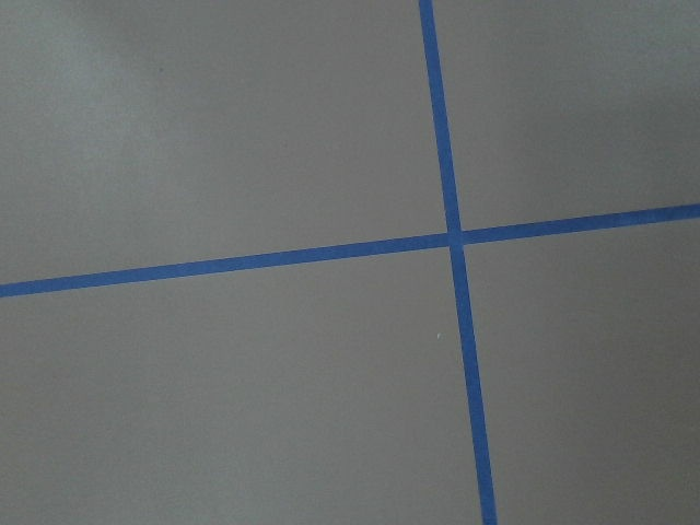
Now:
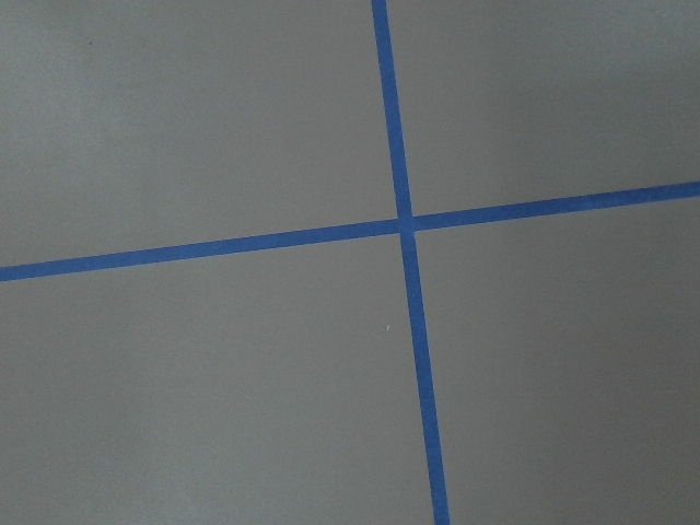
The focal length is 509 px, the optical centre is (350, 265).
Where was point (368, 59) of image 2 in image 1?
[419, 85]
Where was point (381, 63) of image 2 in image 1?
[431, 89]
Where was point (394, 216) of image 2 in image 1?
[444, 230]
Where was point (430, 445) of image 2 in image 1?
[478, 448]
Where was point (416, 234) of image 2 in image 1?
[465, 248]
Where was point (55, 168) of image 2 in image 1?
[122, 183]
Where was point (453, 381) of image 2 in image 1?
[500, 386]
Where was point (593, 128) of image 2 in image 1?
[629, 151]
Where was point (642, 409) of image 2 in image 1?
[679, 414]
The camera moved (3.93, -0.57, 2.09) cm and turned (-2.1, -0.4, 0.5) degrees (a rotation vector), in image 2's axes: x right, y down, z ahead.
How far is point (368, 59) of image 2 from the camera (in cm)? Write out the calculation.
In image 1: (419, 85)
Lens distortion: small
Without the rotation = (419, 85) rotated by (2.1, 0.4, -0.5) degrees = (422, 63)
Disparity in x = 422 - 368 = 54 px
Pixels from centre = 422 - 350 = 72 px
Depth = (focal length * move right - pixels from centre * move ahead) / disparity = (509 * 3.93 - 72 * 2.09) / 54 = (2000.37 - 150.48) / 54 = 1849.89 / 54 = 34.3 cm
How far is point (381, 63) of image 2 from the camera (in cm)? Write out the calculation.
In image 1: (431, 89)
Lens distortion: small
Without the rotation = (431, 89) rotated by (2.1, 0.4, -0.5) degrees = (434, 67)
Disparity in x = 434 - 381 = 53 px
Pixels from centre = 434 - 350 = 84 px
Depth = (focal length * move right - pixels from centre * move ahead) / disparity = (509 * 3.93 - 84 * 2.09) / 53 = (2000.37 - 175.56) / 53 = 1824.81 / 53 = 34.4 cm
